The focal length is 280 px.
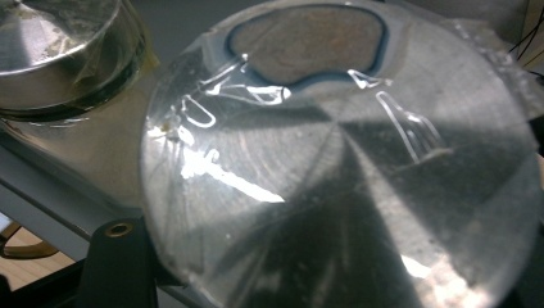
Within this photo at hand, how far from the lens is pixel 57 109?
0.112 metres

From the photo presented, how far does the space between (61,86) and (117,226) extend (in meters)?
0.068

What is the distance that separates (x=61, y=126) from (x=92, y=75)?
28 mm

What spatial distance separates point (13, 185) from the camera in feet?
0.570

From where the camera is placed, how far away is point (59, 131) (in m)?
0.121

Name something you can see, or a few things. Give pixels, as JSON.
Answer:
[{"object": "metal lid", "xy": [341, 174]}]

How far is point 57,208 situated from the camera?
17.0cm

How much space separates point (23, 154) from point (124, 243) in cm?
17.4

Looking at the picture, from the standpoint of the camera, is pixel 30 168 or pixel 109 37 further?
pixel 30 168

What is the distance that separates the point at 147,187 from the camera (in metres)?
0.113

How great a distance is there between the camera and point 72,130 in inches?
4.83

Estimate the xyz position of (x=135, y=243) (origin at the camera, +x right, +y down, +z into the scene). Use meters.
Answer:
(-0.035, 0.023, 0.070)

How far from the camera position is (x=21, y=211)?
0.543ft

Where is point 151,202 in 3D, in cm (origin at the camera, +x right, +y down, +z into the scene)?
(-4.6, 1.9, 10.7)

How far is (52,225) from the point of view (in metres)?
0.163

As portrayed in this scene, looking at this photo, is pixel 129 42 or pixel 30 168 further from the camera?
pixel 30 168
